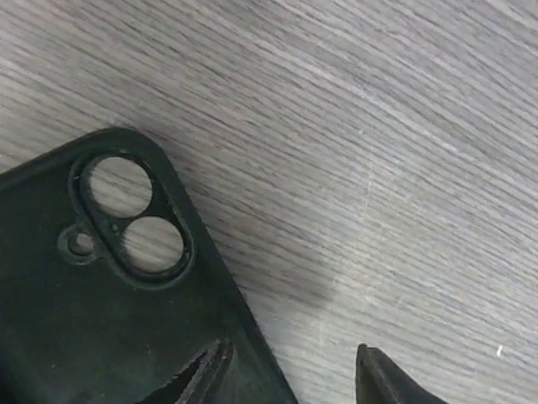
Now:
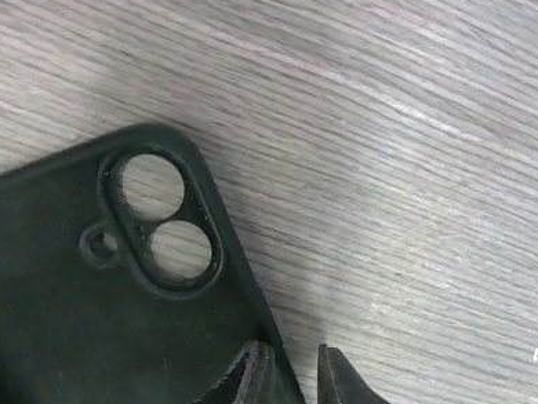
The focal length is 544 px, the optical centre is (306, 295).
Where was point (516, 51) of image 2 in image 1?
[512, 86]
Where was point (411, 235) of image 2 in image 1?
[406, 237]
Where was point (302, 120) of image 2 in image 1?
[324, 127]
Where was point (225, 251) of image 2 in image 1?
moved
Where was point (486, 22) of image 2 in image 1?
[490, 59]
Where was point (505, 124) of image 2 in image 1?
[496, 148]
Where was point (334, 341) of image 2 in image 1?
[329, 328]
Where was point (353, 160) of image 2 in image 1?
[365, 167]
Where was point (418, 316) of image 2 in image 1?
[404, 310]
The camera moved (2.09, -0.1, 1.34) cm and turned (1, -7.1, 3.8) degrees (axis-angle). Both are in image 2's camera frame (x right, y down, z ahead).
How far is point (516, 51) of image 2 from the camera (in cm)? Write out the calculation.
Same point in image 1: (512, 86)
Lens distortion: small
With the camera's turn undone = (512, 86) rotated by (-1, 7.1, -3.8) degrees = (576, 69)
Disparity in x = 576 - 516 = 60 px
Pixels from centre = 576 - 306 = 270 px
Depth = (focal length * move right - pixels from centre * move ahead) / disparity = (544 * 2.09 - 270 * 1.34) / 60 = (1136.96 - 361.8) / 60 = 775.16 / 60 = 12.9 cm
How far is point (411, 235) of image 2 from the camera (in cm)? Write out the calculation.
Same point in image 1: (406, 237)
Lens distortion: small
With the camera's turn undone = (406, 237) rotated by (-1, 7.1, -3.8) degrees = (473, 236)
Disparity in x = 473 - 411 = 62 px
Pixels from centre = 473 - 306 = 167 px
Depth = (focal length * move right - pixels from centre * move ahead) / disparity = (544 * 2.09 - 167 * 1.34) / 62 = (1136.96 - 223.78) / 62 = 913.18 / 62 = 14.7 cm
